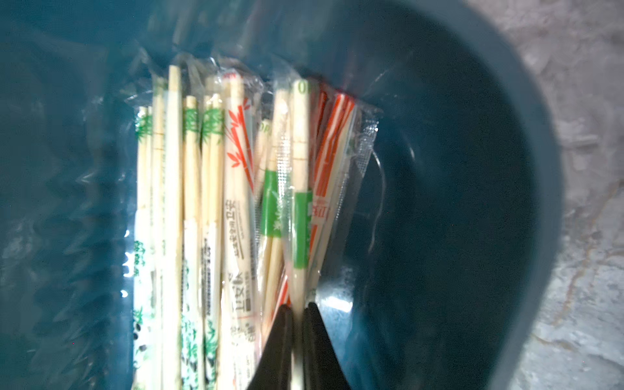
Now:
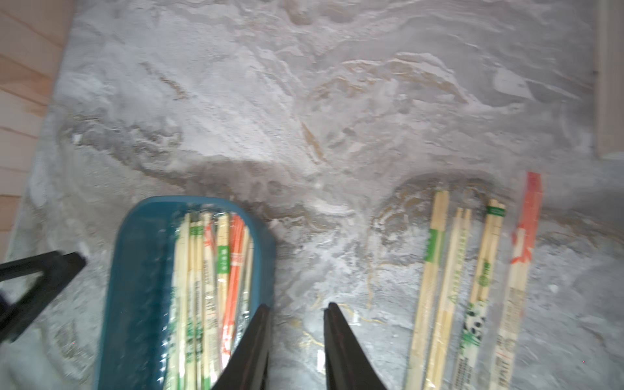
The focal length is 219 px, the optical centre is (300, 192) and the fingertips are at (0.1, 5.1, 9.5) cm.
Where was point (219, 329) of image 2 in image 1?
[261, 347]
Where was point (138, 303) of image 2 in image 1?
[51, 272]
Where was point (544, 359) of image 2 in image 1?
out of view
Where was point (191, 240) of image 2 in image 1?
[189, 145]
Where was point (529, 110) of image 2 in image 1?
out of view
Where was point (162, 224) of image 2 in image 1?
[99, 83]
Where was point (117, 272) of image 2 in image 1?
out of view
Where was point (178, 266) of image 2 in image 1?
[149, 200]
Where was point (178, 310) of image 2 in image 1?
[157, 296]
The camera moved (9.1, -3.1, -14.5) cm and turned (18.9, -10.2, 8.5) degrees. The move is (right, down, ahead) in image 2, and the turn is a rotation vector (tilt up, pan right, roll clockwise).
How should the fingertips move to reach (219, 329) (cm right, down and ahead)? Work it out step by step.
Match in image 1: (261, 347)
Lens distortion: small
With the camera's turn undone = (261, 347) rotated by (-18.9, 10.2, -8.5) degrees = (332, 496)
Disparity in y = 496 − 329 = 167 px
Pixels from centre = 496 − 192 = 304 px
Depth = (focal length × move down − pixels from centre × move ahead) ÷ disparity = (219 × (-3.1) − 304 × (-14.5)) ÷ 167 = (-678.9 − (-4408)) ÷ 167 = 3729.1 ÷ 167 = 22.3 cm
Right of the camera ≈ -8.2 cm
Down from the camera ≈ 13.1 cm
Offset = (right, down, depth) − fingertips = (-8.2, 13.1, 22.3) − (0.1, 5.1, 9.5) = (-8.3, 8.0, 12.8) cm
Between the fingers? no
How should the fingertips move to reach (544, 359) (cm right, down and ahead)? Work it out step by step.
Match in image 1: out of view, so can't triangulate
Depth by eye ≈ 16.8 cm
Right of the camera ≈ 18.9 cm
Down from the camera ≈ 12.0 cm
Offset = (right, down, depth) − fingertips = (18.9, 12.0, 16.8) − (0.1, 5.1, 9.5) = (18.8, 6.9, 7.3) cm
Between the fingers? no
